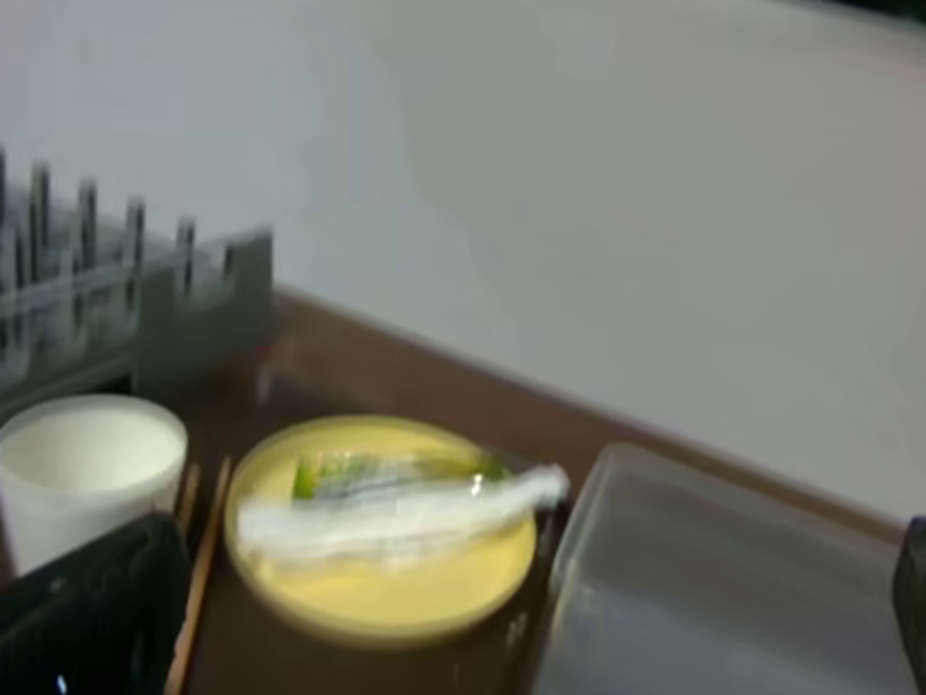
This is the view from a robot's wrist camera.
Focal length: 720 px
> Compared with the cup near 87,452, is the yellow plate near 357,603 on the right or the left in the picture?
Right.
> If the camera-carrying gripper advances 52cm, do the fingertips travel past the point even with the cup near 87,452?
Yes.
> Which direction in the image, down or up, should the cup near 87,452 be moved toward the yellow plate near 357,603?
Down.
